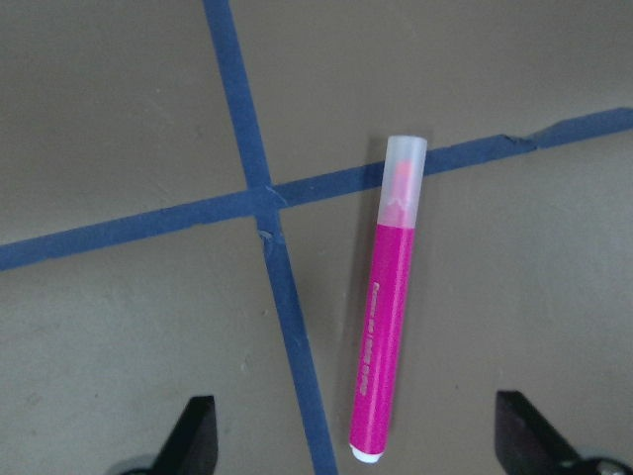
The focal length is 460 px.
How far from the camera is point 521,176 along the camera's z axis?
19.5 cm

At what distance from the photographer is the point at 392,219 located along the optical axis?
0.182 m

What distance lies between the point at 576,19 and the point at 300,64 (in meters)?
0.117

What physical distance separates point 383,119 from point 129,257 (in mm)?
120

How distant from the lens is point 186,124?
0.606 ft

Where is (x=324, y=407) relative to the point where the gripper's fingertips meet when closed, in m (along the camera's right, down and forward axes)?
(-0.010, 0.016, 0.040)

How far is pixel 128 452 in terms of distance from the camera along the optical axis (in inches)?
7.73

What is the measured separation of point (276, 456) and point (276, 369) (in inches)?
1.56

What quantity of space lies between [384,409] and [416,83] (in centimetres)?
13.5

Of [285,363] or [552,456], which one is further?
[285,363]

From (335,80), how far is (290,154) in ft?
0.116

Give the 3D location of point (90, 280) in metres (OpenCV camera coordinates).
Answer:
(-0.096, 0.019, 0.188)

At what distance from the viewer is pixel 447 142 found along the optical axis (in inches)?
7.55

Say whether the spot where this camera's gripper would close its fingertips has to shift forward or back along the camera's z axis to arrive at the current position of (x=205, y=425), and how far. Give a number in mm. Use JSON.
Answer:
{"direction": "back", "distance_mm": 29}

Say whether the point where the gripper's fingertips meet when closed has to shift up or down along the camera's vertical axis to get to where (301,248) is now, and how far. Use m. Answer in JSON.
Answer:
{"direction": "up", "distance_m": 0.054}

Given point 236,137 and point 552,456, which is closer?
point 552,456

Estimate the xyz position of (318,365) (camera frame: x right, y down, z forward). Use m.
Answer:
(-0.002, 0.057, 0.198)

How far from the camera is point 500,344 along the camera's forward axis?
0.202 metres

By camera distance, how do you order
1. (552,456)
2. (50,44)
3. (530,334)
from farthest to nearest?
(530,334), (50,44), (552,456)

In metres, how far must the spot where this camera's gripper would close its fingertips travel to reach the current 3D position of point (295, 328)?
0.047

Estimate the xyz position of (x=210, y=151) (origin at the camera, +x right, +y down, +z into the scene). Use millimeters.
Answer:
(-46, -34, 186)

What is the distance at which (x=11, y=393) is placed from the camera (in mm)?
191

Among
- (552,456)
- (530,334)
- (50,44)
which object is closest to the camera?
(552,456)

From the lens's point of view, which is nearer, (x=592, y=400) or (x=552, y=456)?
(x=552, y=456)

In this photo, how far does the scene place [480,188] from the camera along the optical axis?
194 millimetres

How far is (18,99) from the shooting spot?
0.180 metres
